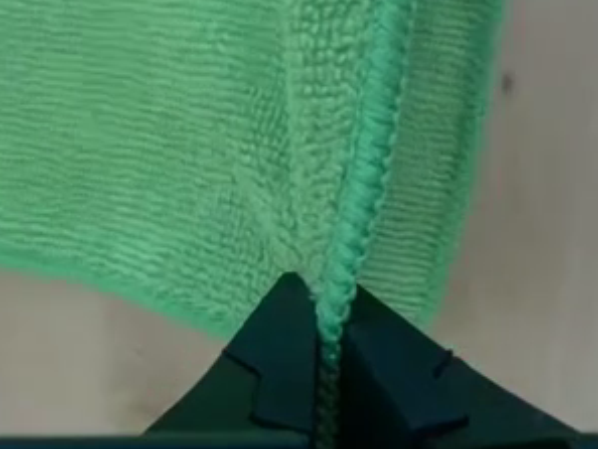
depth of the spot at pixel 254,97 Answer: around 13.9 centimetres
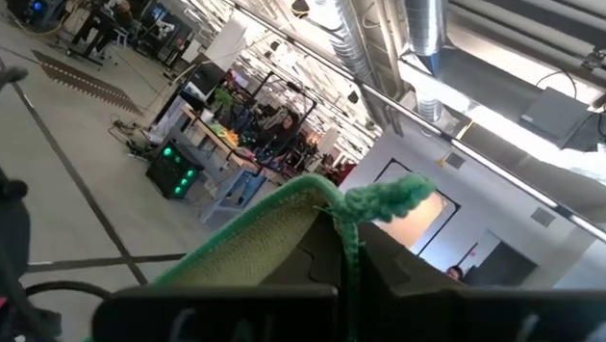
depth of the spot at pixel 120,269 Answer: around 207.7 centimetres
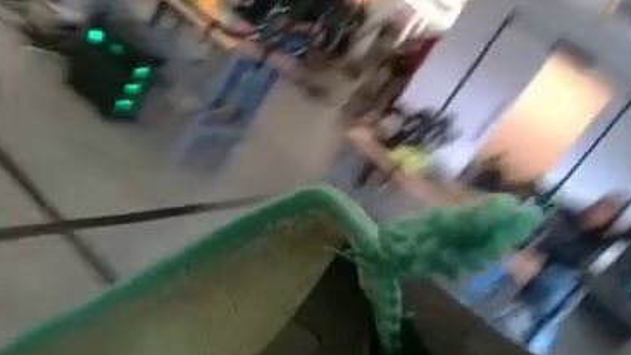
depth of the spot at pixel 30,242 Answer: around 217.1 centimetres
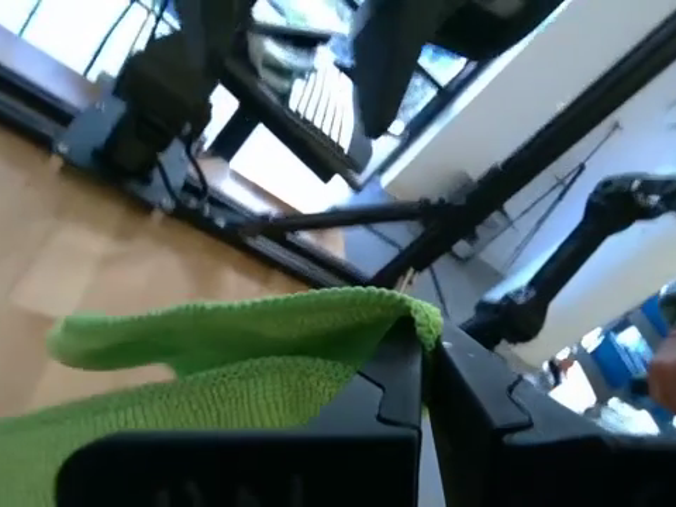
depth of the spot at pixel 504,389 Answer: around 6.6 centimetres
